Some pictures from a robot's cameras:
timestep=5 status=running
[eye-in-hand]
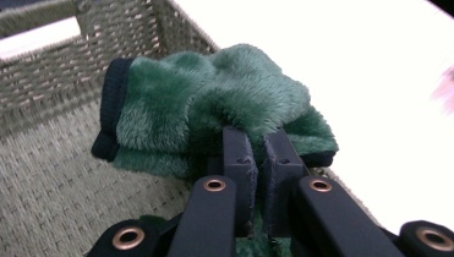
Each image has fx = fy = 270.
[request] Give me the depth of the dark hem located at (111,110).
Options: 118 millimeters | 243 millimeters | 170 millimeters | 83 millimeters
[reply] 118 millimeters
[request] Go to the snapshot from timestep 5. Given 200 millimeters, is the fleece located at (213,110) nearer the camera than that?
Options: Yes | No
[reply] Yes
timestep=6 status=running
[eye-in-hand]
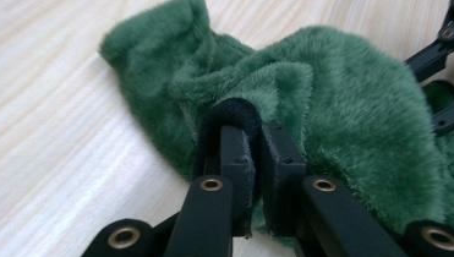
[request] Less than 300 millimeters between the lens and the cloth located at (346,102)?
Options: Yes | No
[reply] Yes
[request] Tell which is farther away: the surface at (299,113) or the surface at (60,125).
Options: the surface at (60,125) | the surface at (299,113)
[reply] the surface at (60,125)
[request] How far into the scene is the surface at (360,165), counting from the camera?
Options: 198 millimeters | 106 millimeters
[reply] 106 millimeters
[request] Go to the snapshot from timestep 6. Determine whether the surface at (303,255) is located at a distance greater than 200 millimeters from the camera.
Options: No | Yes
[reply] No
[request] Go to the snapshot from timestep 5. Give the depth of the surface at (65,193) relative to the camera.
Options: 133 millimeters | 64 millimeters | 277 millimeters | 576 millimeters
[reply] 277 millimeters
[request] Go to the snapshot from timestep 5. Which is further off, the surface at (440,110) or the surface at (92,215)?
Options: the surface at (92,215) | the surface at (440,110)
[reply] the surface at (440,110)
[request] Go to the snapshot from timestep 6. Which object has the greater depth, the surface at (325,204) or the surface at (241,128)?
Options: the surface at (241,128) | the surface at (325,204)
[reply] the surface at (241,128)
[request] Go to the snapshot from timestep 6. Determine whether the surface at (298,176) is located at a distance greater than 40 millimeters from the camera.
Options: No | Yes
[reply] Yes
